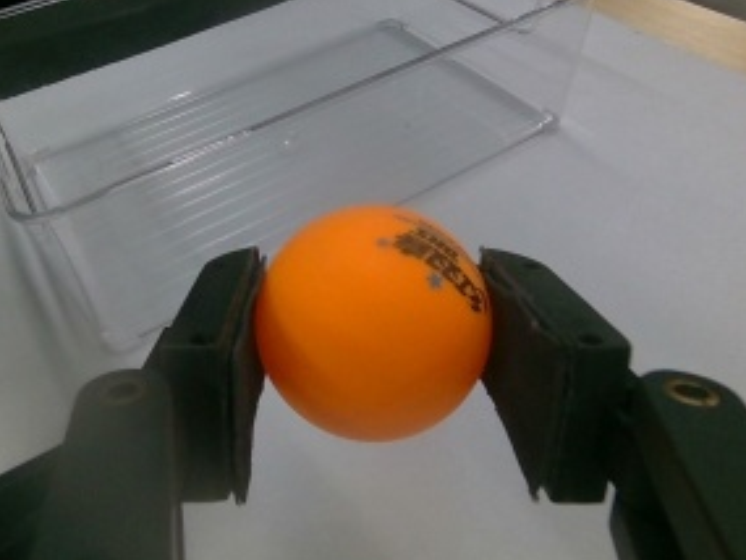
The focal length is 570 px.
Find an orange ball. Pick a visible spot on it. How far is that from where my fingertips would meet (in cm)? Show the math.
Where the fingertips would meet: at (363, 291), depth ≈ 11.2 cm
Orange ball: at (370, 310), depth ≈ 7.8 cm
Ahead = object depth - fingertip depth = 7.8 - 11.2 = -3.4 cm
Right of the fingertips ≈ -0.2 cm
Down from the fingertips ≈ 0.1 cm
Distance = √(ahead² + right² + down²) = √((-3.4)² + (-0.2)² + 0.1²) = 3.4 cm
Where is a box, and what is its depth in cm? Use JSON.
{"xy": [255, 85], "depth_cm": 34.6}
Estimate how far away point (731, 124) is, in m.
0.288
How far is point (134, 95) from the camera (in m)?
0.323
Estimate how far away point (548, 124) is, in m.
0.294
